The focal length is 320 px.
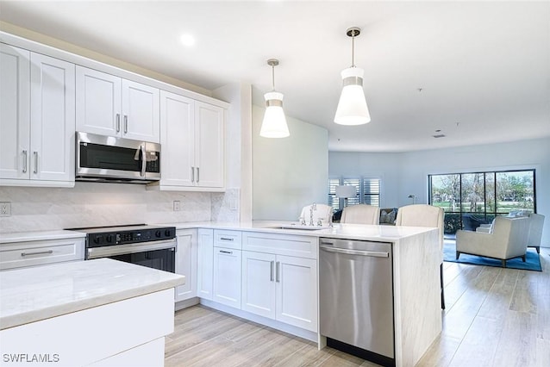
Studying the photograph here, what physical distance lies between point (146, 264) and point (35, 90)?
1.69m

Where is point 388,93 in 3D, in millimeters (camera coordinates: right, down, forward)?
(1562, -1240, 4365)

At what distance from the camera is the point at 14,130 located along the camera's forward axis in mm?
2366

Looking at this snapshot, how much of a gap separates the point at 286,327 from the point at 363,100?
2011mm

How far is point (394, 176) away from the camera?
1008cm

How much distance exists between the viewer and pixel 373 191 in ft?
33.3

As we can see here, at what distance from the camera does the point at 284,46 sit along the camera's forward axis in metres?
2.97

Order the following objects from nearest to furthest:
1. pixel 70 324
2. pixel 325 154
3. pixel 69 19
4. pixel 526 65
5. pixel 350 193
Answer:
pixel 70 324 → pixel 69 19 → pixel 526 65 → pixel 325 154 → pixel 350 193

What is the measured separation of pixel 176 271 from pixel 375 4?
2959 mm

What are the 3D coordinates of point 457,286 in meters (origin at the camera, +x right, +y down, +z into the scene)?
(2.45, 1.39, 4.26)

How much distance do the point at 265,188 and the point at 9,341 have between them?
4.44 meters

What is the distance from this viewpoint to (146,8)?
2377mm

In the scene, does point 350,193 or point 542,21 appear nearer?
point 542,21

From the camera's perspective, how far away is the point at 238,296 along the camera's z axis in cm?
306

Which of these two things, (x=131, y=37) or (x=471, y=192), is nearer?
(x=131, y=37)

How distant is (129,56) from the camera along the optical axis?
10.5ft

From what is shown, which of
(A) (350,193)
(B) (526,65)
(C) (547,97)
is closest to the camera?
(B) (526,65)

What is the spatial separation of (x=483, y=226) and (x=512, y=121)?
2.91 meters

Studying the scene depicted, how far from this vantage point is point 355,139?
7759 mm

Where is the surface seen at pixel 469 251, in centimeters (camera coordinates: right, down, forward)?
(365, 127, 595)

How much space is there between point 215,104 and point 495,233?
5176 millimetres

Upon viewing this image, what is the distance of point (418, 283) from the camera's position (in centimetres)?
238
